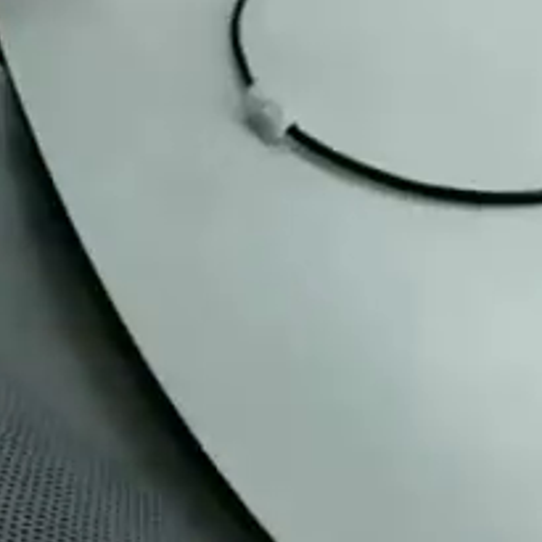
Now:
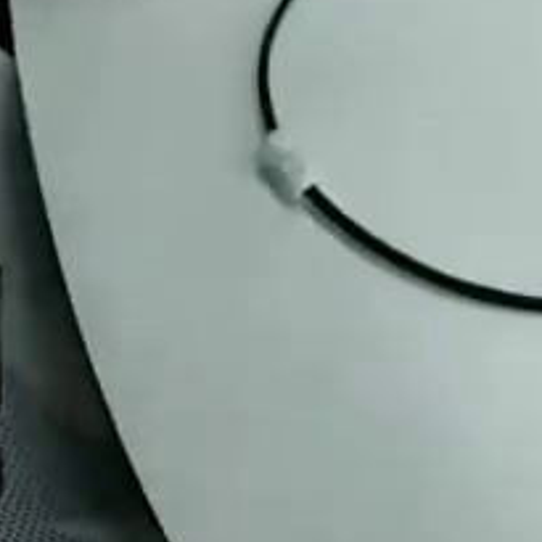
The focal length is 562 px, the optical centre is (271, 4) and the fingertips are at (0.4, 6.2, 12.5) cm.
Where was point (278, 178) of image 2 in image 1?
[261, 122]
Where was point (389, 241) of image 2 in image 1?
[365, 163]
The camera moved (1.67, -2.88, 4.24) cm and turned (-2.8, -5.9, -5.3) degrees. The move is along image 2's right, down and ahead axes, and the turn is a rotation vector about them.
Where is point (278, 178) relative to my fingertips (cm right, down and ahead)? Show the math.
Match in image 1: (261, 122)
Lens distortion: small
Without the rotation = (261, 122) rotated by (2.8, 5.9, 5.3) degrees = (309, 95)
Shift in y = 95 − 178 = -83 px
Pixels from centre = 95 − 4 = 91 px
Depth = (focal length × move down − pixels from centre × move ahead) / shift = (562 × (-2.88) − 91 × 4.24) / (-83) = (-1618.56 − 385.84) / (-83) = -2004.4 / (-83) = 24.1 cm
Right of the camera ≈ 0.3 cm
Down from the camera ≈ 7.8 cm
From the fingertips = (right, down, depth) − fingertips = (0.3, 7.8, 24.1) − (0.4, 6.2, 12.5) = (-0.1, 1.6, 11.6) cm
Would closing now pinch that exact spot? no
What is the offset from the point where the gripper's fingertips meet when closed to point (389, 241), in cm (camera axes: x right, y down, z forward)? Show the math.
Match in image 1: (365, 163)
Lens distortion: too large to triangulate
Depth by eye ≈ 22.3 cm
Right of the camera ≈ 5.1 cm
Down from the camera ≈ 10.2 cm
From the fingertips = (right, down, depth) − fingertips = (5.1, 10.2, 22.3) − (0.4, 6.2, 12.5) = (4.7, 4.0, 9.8) cm
Would closing now pinch that exact spot? no
